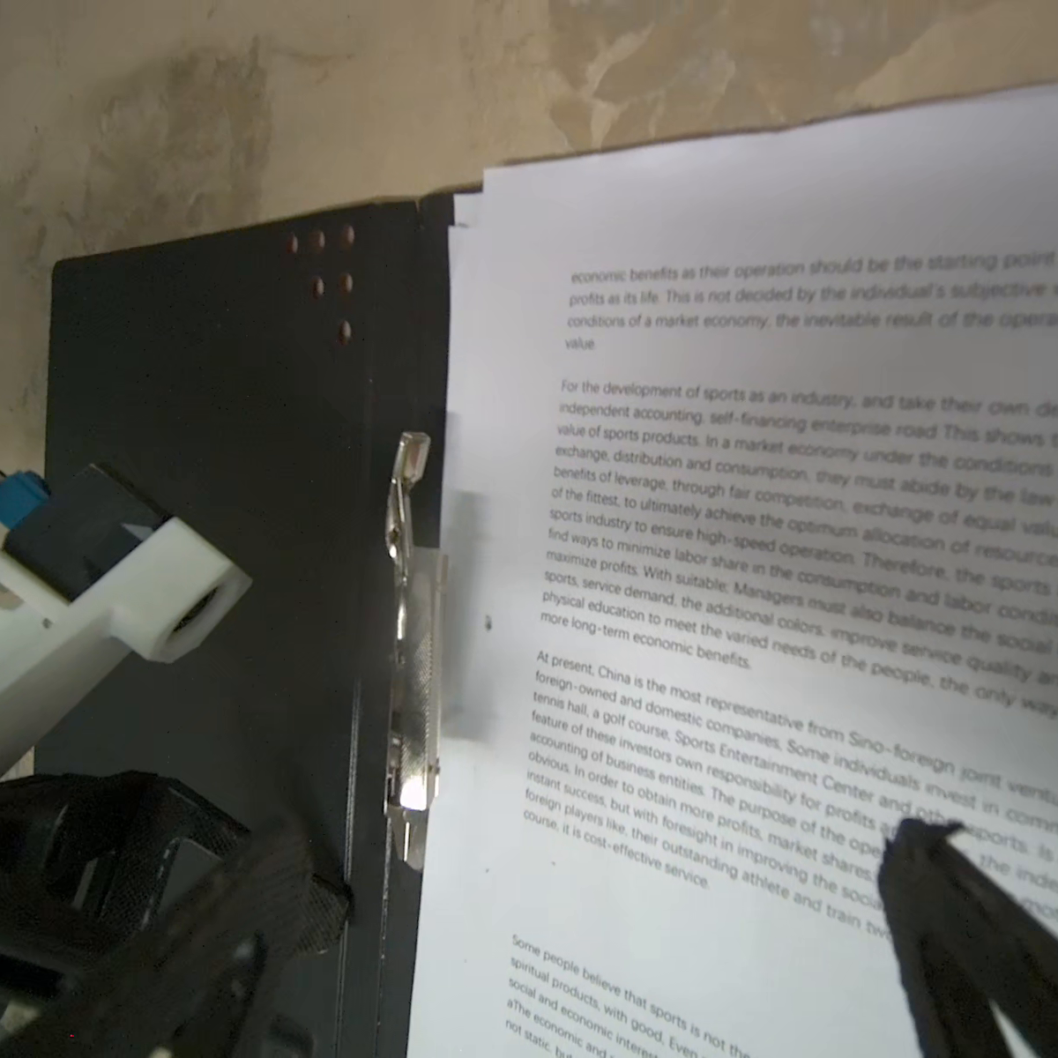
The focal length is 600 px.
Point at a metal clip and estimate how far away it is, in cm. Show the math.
Position in the image: (420, 563)
Edges: (415, 432), (416, 869)
Size in pixels = √((416 − 415)² + (869 − 432)²) = 437 px
Real size ≈ 13.8 cm
Depth = focal length × real size / size in pixels = 600 × 13.8 / 437 = 18.9 cm
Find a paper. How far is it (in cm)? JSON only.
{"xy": [960, 512], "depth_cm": 13.0}
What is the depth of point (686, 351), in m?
0.16
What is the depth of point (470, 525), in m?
0.19
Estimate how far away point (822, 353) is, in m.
0.14
